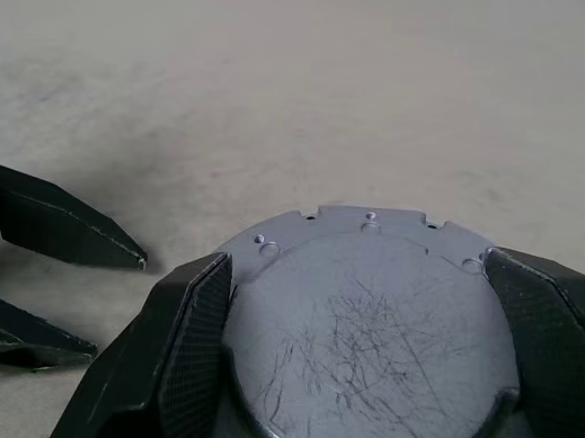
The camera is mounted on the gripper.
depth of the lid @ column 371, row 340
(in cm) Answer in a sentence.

In camera coordinates, the lid @ column 371, row 340 has a depth of 8.7 cm.

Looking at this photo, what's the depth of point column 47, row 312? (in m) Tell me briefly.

Point column 47, row 312 is at a depth of 0.137 m.

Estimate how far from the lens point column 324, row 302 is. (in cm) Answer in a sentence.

Seen from the camera, point column 324, row 302 lies at a depth of 9.4 cm.

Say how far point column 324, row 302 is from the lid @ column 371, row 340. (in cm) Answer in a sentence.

The lid @ column 371, row 340 lies at a distance from point column 324, row 302 of about 1.3 cm.

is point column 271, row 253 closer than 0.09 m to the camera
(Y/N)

N

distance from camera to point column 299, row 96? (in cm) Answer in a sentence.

The camera is separated from point column 299, row 96 by 22.9 cm.

